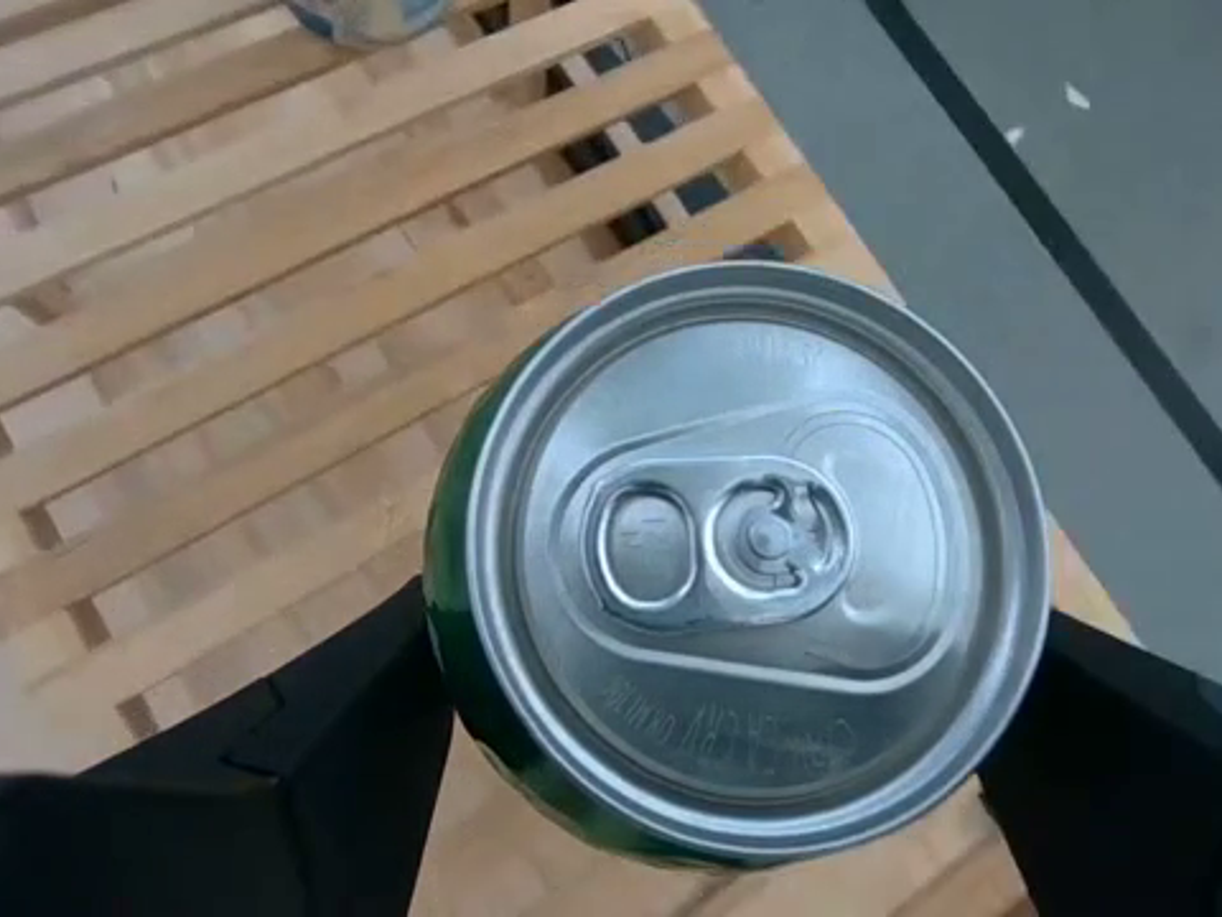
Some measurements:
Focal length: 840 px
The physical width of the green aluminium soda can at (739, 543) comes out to 61 millimeters.
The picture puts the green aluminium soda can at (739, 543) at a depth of 77 millimeters.
